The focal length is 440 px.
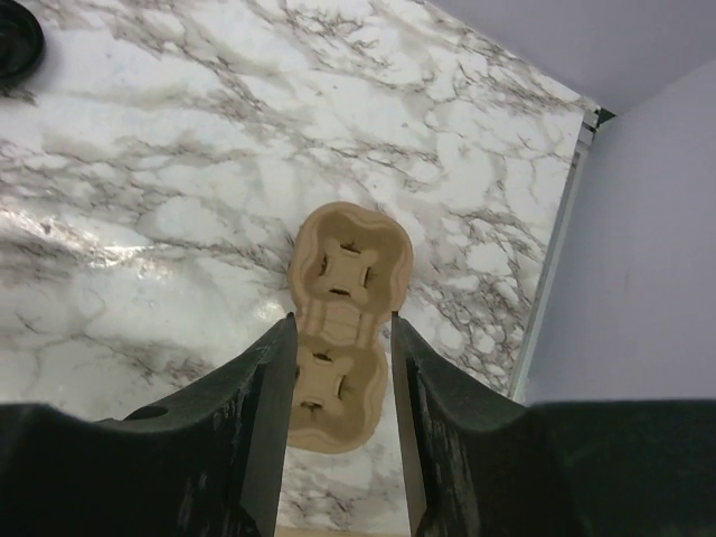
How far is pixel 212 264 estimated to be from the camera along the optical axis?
42.9cm

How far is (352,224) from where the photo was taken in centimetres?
40.6

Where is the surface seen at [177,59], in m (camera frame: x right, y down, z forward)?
(-0.189, -0.217, 0.447)

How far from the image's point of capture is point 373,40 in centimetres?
51.3

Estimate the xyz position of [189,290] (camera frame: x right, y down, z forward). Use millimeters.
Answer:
(-164, 19, 420)

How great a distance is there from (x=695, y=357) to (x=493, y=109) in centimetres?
34.9

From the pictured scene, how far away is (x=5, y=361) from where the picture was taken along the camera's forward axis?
0.371 metres

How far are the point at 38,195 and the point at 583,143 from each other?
644 mm

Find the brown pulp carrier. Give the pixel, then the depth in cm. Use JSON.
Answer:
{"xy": [344, 274], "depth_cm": 43.3}

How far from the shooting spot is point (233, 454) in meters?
0.075

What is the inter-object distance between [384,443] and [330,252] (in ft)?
0.670

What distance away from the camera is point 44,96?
408 millimetres

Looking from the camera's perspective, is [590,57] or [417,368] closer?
[417,368]

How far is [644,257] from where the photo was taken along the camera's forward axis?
45.9 cm

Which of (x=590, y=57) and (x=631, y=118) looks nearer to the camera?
(x=590, y=57)

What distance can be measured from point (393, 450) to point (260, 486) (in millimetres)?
390

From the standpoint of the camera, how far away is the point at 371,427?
377mm
